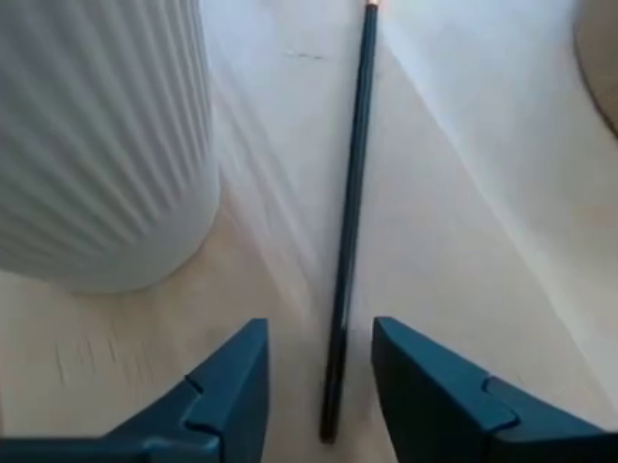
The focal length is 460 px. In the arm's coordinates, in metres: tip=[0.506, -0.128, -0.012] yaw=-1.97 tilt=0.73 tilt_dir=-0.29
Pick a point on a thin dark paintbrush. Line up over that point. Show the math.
Thin dark paintbrush: at (350, 213)
Spot straight below the gripper: (329, 334)
Offset right in the image ≈ 0.005 m
Offset up in the image ≈ 0.026 m
Image right, in the arm's axes = (cos(yaw), sin(yaw)) = (cos(-1.97), sin(-1.97)) = (-0.389, -0.921)
Image up, in the arm's axes = (-sin(yaw), cos(yaw)) = (0.921, -0.389)
Move = offset right × image right + offset up × image up = 0.005 × (-0.389, -0.921) + 0.026 × (0.921, -0.389) = (0.022, -0.015) m
Goal = tip + move = (0.506, -0.128) + (0.022, -0.015) = (0.528, -0.143) m
Length of the move = √(0.022² + (-0.015)²) = 0.027 m
Lined up before the move (within 0.02 m)? 0.027 ≥ 0.02, so no
